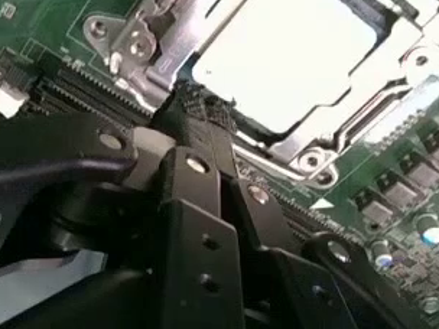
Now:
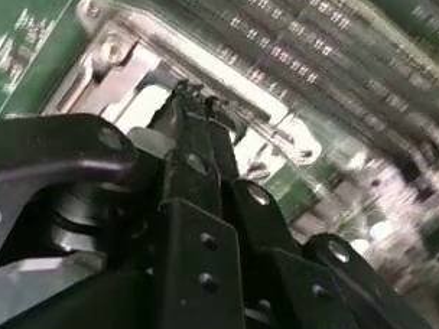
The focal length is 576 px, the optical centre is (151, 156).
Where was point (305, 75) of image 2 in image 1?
out of view
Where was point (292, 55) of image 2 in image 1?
out of view
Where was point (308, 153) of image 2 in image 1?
out of view
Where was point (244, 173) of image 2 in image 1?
[379, 89]
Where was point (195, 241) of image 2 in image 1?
on the gripper
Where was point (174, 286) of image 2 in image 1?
on the gripper
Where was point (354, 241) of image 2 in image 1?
out of view
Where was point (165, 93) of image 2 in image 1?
out of view
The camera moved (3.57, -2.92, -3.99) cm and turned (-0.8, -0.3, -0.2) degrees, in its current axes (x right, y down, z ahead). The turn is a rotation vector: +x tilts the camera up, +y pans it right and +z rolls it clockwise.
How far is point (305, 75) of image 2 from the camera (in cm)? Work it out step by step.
Match in image 1: out of view, so can't triangulate
Depth by eye ≈ 19.3 cm
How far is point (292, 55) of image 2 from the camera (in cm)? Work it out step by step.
Match in image 1: out of view, so can't triangulate
Depth by eye ≈ 18.8 cm
